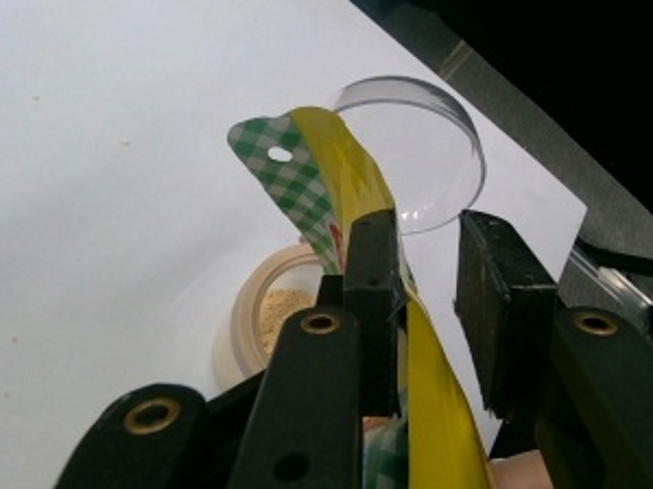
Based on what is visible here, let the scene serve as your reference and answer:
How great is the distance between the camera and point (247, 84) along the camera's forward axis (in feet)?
1.218

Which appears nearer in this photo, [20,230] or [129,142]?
[20,230]

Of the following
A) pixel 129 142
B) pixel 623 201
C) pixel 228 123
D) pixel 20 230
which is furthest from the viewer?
pixel 623 201

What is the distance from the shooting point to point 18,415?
9.97 inches

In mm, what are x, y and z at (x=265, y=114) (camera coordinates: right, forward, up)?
(-45, 365, 98)

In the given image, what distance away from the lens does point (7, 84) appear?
31.3cm

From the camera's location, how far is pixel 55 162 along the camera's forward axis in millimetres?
305

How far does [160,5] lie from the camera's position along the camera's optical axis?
1.218ft

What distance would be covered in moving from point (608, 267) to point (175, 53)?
1.385m

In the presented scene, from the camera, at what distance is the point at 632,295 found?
1.340 meters

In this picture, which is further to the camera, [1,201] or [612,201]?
[612,201]

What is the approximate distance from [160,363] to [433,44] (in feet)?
4.042

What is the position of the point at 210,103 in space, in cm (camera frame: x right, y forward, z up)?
(-8.2, 35.4, 10.2)

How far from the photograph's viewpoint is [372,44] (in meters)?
0.430

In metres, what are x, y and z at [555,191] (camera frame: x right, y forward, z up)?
(0.223, 0.439, 0.052)

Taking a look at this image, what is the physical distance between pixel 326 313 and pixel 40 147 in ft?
0.963

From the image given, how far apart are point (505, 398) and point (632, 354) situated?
0.025 metres

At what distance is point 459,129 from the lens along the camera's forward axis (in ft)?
0.601

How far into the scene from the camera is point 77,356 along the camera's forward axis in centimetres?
27.0

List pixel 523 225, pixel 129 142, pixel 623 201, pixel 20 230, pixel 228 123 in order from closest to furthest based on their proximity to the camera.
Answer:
pixel 20 230, pixel 129 142, pixel 228 123, pixel 523 225, pixel 623 201

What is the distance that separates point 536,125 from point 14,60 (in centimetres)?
131.2

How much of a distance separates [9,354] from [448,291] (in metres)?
0.276
